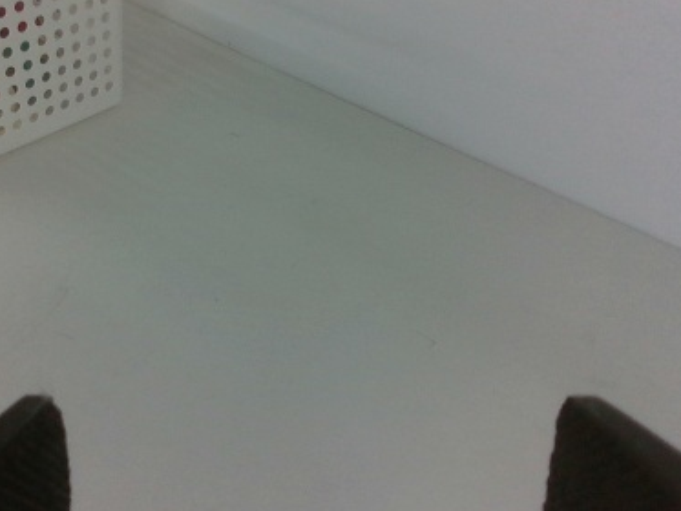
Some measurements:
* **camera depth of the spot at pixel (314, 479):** 18 inches.
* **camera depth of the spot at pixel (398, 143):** 29 inches.
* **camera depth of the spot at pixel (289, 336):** 21 inches.
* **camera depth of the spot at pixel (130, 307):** 22 inches.
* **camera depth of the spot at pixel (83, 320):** 21 inches.
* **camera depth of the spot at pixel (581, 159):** 26 inches.
